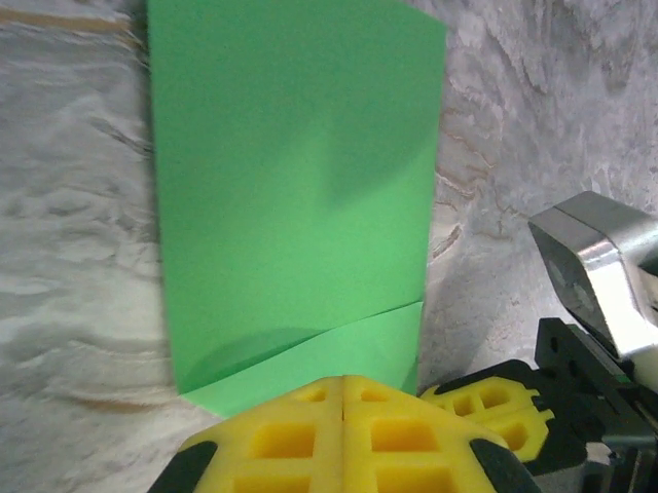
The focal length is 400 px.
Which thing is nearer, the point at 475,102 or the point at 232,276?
the point at 232,276

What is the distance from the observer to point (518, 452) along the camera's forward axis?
0.126m

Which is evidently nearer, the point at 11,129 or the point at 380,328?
the point at 11,129

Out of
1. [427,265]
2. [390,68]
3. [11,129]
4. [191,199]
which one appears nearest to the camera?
[11,129]

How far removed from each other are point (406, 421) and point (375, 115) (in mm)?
100

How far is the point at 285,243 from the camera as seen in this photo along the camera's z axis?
115 mm

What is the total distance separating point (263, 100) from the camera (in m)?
0.106

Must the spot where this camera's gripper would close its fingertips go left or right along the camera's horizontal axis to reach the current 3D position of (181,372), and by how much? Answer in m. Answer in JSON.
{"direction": "left", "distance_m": 0.038}

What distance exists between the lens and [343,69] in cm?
12.4

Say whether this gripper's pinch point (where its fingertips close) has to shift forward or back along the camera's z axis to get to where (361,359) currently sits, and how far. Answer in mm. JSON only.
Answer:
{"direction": "forward", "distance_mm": 51}

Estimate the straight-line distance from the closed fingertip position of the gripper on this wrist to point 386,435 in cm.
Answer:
2.2

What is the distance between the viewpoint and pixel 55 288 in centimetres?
7.8

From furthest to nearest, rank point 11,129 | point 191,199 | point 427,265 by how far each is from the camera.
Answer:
point 427,265
point 191,199
point 11,129

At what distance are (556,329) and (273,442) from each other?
0.145m

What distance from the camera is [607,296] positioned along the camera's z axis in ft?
0.364

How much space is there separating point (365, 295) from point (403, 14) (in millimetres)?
100

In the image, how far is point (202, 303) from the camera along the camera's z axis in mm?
99

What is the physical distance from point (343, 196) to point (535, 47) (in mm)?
170

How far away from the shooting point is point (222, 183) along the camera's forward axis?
10.0 centimetres

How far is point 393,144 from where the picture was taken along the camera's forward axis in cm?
14.4

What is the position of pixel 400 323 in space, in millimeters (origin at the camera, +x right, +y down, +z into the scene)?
(26, 30, 158)

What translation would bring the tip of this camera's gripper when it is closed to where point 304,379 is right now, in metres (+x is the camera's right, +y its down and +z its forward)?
(-0.010, 0.006, 0.033)

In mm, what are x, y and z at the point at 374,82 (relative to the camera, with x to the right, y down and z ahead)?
(14, -55, 134)

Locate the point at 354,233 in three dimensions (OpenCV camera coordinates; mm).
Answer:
(7, -5, 135)

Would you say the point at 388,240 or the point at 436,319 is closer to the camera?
the point at 388,240

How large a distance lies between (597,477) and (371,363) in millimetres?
78

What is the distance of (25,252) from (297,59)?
80 mm
